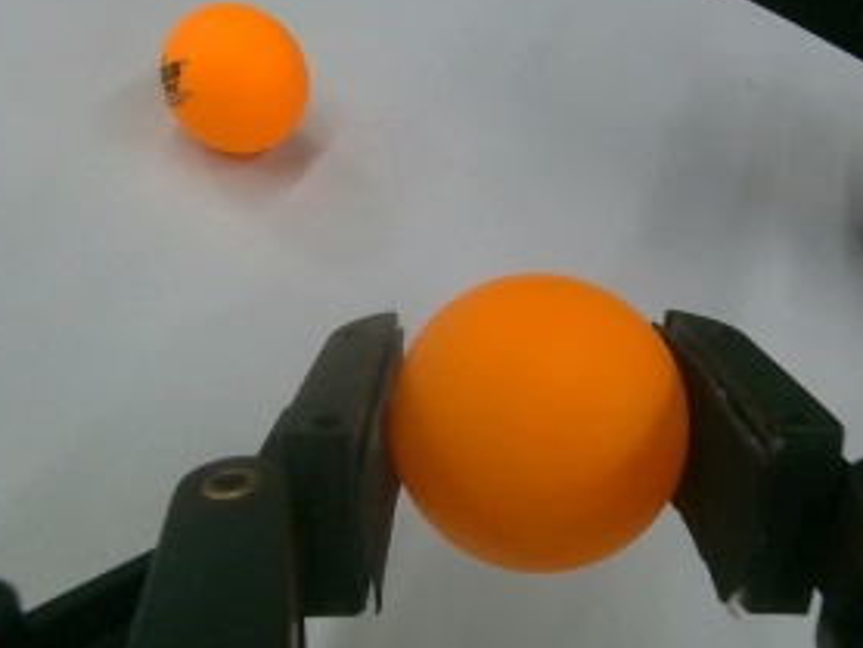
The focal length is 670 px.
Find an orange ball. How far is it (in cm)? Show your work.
Pixel: (541, 410)
Edges: (434, 316), (645, 526)
Apparent span = √((645 - 434)² + (526 - 316)²) = 298 px
True span ≈ 3.2 cm
Distance = focal length · true span / apparent span = 670 · 3.2 / 298 = 7.2 cm
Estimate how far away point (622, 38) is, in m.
0.305
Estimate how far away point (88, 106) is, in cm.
19.4
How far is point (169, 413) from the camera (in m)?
0.151
